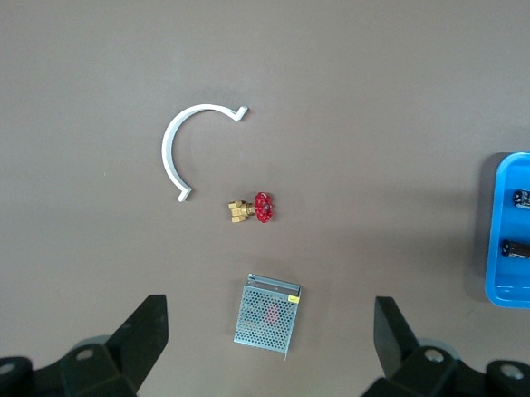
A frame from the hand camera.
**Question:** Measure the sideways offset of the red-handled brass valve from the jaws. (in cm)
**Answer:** left 4.0

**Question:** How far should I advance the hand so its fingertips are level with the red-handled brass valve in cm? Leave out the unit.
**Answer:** 42.0

